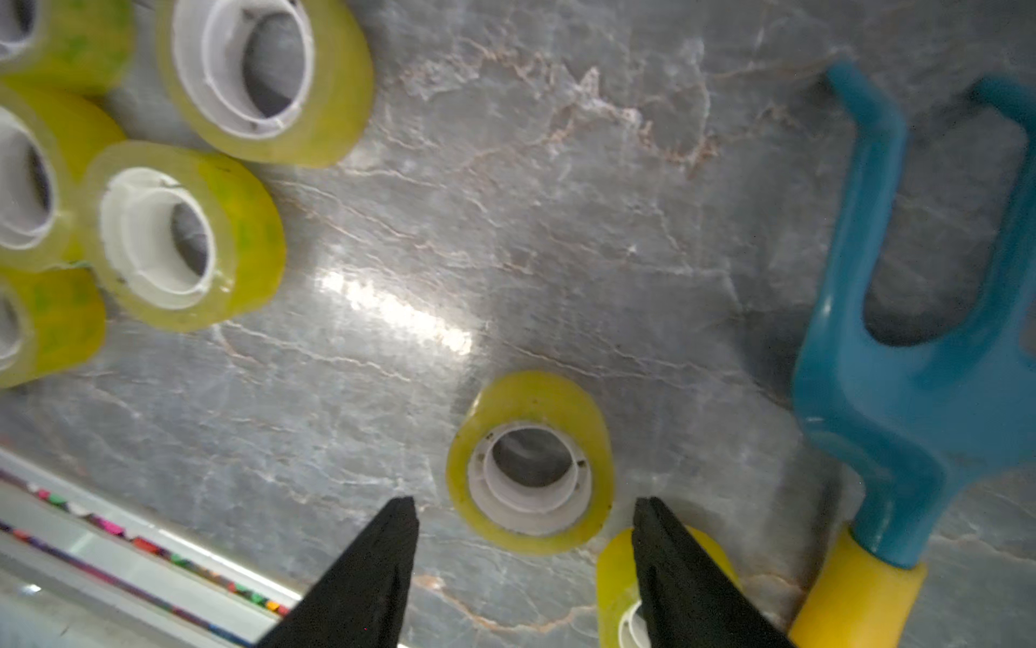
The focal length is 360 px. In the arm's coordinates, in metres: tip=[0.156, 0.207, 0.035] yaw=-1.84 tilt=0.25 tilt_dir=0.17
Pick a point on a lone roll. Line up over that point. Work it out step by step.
Lone roll: pixel (530, 460)
Where the gripper would land: (530, 458)
Error right in the picture ≈ 0.000 m
Error up in the picture ≈ -0.001 m
Picture right, in the arm's axes = (cos(yaw), sin(yaw)) = (cos(-1.84), sin(-1.84)) = (-0.266, -0.964)
Picture up, in the arm's axes = (-sin(yaw), cos(yaw)) = (0.964, -0.266)
Move = error right × picture right + error up × picture up = 0.000 × (-0.266, -0.964) + (-0.001) × (0.964, -0.266) = (-0.001, 0.000) m
Target = tip + move = (0.156, 0.207) + (-0.001, 0.000) = (0.155, 0.207) m
Distance to move = √((-0.001)² + 0.000²) = 0.001 m
Lined up already (within 0.02 m)? 0.001 < 0.02, so yes
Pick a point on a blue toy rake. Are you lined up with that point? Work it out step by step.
Blue toy rake: pixel (897, 392)
Where the gripper would land: (530, 458)
Error right in the picture ≈ 0.084 m
Error up in the picture ≈ 0.037 m
Picture right, in the arm's axes = (cos(yaw), sin(yaw)) = (cos(-1.84), sin(-1.84)) = (-0.266, -0.964)
Picture up, in the arm's axes = (-sin(yaw), cos(yaw)) = (0.964, -0.266)
Move = error right × picture right + error up × picture up = 0.084 × (-0.266, -0.964) + 0.037 × (0.964, -0.266) = (0.013, -0.091) m
Target = tip + move = (0.156, 0.207) + (0.013, -0.091) = (0.169, 0.116) m
Distance to move = √(0.013² + (-0.091)²) = 0.092 m
Lined up (within 0.02 m)? 0.092 ≥ 0.02, so no
